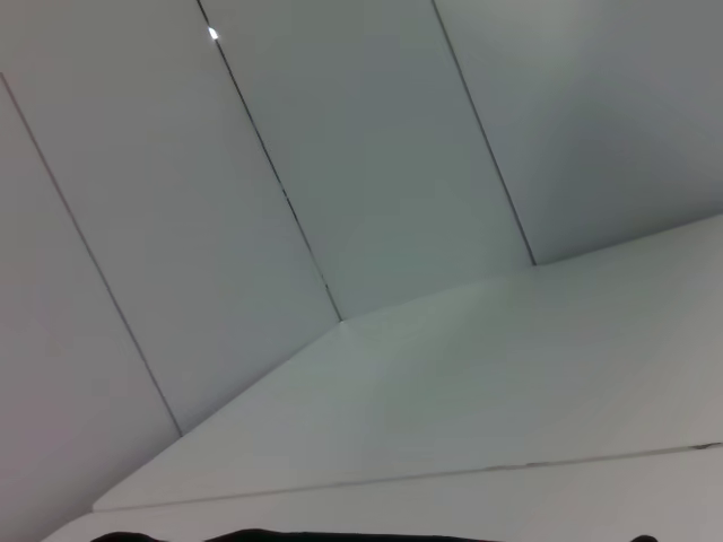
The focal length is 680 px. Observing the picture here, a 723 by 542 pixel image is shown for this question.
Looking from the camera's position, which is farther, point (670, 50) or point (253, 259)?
point (253, 259)

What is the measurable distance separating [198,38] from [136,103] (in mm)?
193

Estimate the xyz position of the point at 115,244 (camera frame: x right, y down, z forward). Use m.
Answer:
(-0.360, -0.040, 0.982)

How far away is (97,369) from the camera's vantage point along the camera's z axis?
0.926m

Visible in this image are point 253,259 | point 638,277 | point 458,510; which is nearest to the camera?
point 458,510

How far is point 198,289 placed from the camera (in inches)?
41.91

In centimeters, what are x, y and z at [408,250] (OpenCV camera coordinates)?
(6.7, -3.7, 112.9)

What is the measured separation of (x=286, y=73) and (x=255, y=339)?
1.441 feet

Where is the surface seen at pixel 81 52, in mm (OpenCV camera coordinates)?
(-417, -321, 1008)

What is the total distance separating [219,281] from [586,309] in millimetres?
596

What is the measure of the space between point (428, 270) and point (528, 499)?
0.716 meters

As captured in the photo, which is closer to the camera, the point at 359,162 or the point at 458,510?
the point at 458,510

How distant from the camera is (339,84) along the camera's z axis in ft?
3.550

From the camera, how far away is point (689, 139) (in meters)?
0.856

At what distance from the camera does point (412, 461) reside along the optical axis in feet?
1.793

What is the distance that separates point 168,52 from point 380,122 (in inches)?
14.47

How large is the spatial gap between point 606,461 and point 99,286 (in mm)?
742

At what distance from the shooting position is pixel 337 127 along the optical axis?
1.114 meters

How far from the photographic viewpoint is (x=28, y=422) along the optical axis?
849 millimetres

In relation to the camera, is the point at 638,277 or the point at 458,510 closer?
the point at 458,510

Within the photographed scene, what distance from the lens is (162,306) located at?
3.329 feet

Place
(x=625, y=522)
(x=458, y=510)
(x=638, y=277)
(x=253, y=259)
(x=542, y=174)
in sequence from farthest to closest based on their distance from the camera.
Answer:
(x=253, y=259) → (x=542, y=174) → (x=638, y=277) → (x=458, y=510) → (x=625, y=522)

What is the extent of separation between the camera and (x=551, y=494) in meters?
0.417
